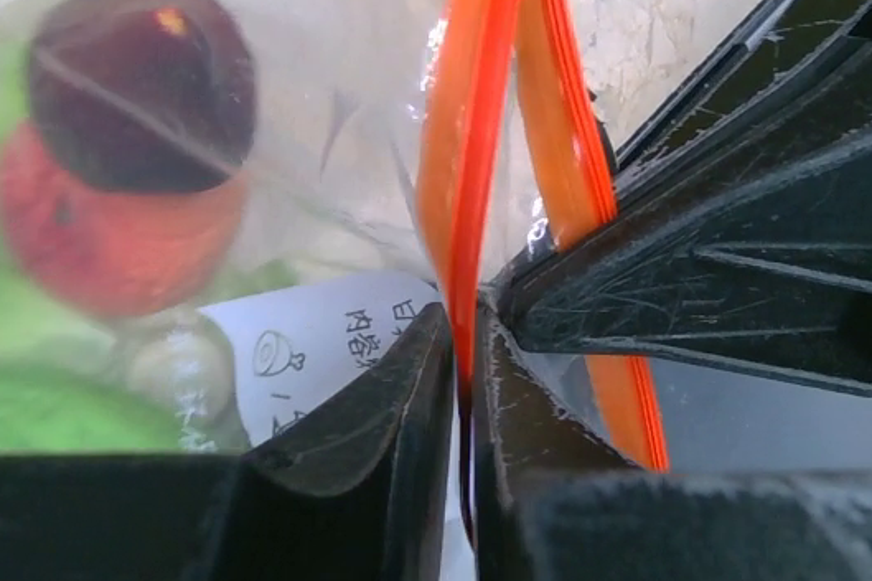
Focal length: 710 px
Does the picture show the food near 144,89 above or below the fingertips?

above

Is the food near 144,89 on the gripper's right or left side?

left

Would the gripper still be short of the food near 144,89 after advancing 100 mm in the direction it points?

yes

